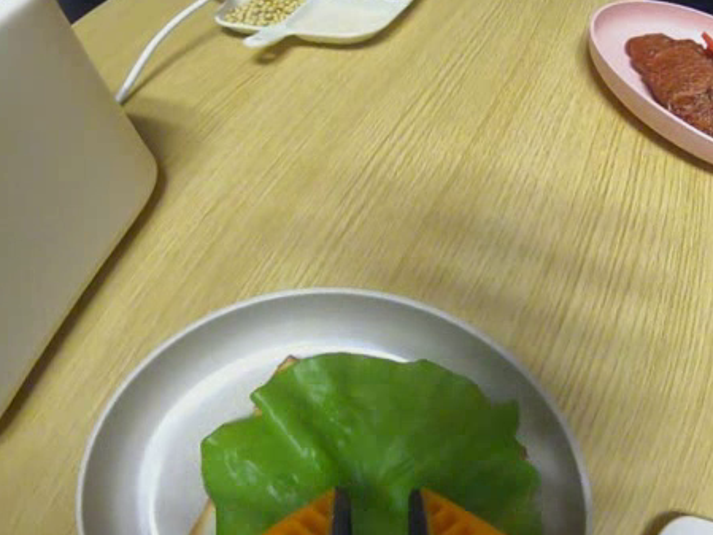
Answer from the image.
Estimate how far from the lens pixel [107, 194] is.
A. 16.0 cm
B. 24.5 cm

B

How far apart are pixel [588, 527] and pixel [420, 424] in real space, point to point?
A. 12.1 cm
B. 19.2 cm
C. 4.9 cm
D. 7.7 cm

D

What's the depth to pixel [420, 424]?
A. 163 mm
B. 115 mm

A

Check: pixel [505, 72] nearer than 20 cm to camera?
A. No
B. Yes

A

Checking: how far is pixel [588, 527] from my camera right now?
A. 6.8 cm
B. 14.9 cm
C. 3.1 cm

B

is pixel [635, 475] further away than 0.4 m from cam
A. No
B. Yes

A

